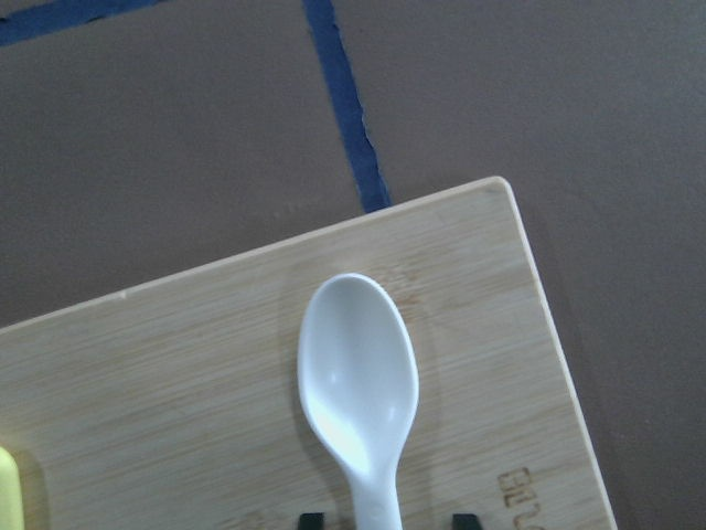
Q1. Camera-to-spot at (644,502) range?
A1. around 16.8 cm

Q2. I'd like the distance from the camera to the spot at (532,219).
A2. around 16.9 cm

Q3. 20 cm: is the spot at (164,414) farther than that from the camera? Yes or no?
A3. no

